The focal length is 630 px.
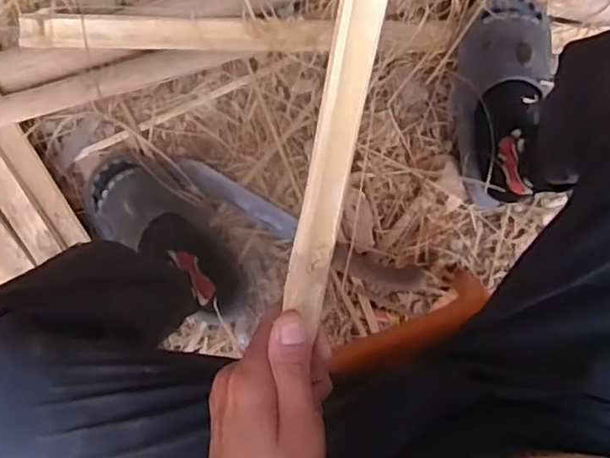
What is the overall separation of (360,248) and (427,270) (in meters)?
0.103

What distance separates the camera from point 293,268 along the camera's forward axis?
1.142 ft

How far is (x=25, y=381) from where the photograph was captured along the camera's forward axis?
1.384 ft

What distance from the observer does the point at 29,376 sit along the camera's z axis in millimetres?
424

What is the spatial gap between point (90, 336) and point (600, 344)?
16.07 inches

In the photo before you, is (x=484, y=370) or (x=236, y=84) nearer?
(x=484, y=370)

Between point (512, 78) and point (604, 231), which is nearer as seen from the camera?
point (604, 231)

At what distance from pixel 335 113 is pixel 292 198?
0.609m

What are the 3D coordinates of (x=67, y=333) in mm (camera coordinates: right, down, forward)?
(-181, 80, 478)

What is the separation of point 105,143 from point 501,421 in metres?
0.687

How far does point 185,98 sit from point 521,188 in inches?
19.46

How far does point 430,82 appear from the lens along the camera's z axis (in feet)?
2.918

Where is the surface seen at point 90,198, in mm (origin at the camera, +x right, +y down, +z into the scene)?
(-311, -45, 910)

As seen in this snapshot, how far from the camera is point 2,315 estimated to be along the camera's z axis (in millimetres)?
445

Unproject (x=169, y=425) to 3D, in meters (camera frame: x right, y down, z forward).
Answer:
(-0.104, 0.151, 0.484)

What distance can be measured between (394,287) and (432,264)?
64 mm

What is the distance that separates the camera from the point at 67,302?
51.9 cm

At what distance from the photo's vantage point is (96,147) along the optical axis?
950 millimetres

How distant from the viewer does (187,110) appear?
3.109 ft

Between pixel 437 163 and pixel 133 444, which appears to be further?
pixel 437 163

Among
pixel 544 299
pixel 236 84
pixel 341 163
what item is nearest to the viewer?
pixel 341 163

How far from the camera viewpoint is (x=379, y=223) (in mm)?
932

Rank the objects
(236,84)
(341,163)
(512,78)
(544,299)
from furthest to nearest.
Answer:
(236,84) > (512,78) > (544,299) > (341,163)
